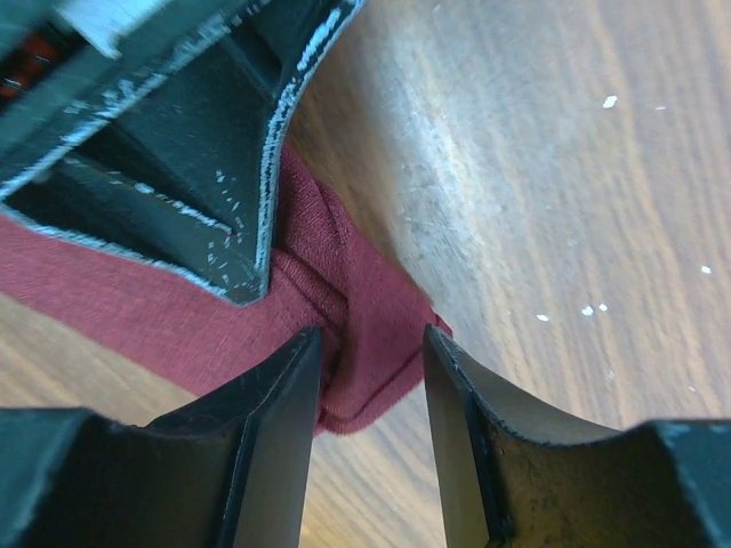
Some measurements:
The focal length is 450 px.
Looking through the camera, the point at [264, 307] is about 0.167 meters away.
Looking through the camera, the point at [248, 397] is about 0.086 meters away.
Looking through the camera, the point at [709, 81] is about 0.157 meters away.
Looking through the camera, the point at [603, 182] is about 0.169 meters away.
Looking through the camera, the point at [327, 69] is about 0.145 meters away.
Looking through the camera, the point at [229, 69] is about 0.088 meters away.
